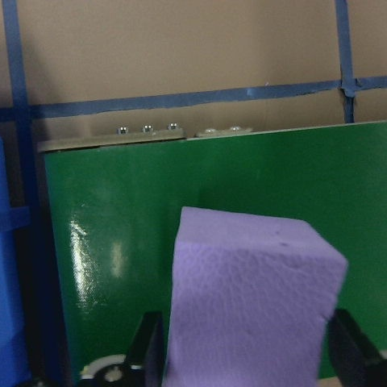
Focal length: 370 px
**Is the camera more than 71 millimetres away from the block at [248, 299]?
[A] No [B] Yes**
[B]

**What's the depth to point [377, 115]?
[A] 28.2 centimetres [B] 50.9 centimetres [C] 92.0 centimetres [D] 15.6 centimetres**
[A]

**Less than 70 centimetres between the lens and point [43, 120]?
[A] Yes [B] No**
[A]

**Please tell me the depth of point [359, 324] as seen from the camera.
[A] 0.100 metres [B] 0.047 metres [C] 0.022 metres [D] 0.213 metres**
[D]

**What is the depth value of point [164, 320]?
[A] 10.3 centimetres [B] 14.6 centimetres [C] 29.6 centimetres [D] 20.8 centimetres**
[D]

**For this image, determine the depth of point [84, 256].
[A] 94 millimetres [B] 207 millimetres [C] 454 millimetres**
[B]

